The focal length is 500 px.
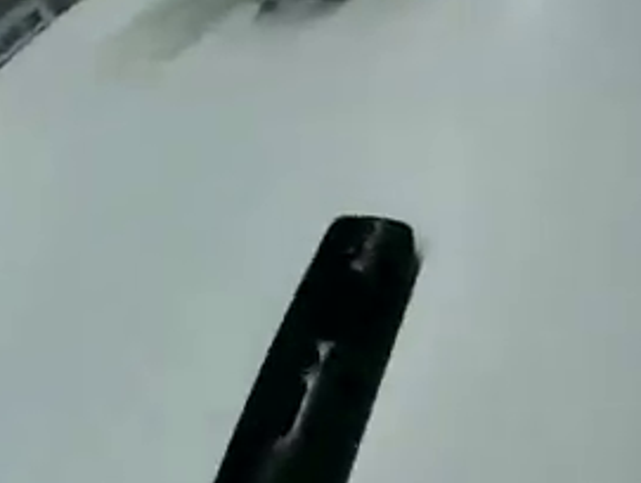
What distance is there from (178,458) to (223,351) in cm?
4.9

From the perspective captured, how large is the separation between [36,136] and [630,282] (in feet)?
1.660

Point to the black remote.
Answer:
(313, 413)

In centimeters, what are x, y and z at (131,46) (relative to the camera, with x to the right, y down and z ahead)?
(-22.0, -22.0, 50.8)

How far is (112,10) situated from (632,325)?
797mm

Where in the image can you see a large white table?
[632,164]

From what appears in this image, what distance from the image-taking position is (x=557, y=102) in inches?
9.90

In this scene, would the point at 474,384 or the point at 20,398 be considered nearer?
the point at 474,384

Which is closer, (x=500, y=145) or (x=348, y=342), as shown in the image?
(x=348, y=342)

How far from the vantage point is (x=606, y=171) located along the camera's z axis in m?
0.210

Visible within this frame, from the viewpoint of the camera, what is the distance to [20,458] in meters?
0.204

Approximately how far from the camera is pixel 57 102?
0.477 metres

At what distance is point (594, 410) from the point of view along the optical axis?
0.145 meters

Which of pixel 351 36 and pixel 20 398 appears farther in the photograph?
pixel 351 36

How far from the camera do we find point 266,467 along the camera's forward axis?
154 mm

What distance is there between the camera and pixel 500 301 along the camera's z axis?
0.183 m

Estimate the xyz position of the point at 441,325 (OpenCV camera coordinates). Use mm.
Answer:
(46, 32, 185)

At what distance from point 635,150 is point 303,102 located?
198 mm

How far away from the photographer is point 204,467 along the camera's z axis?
0.175 meters
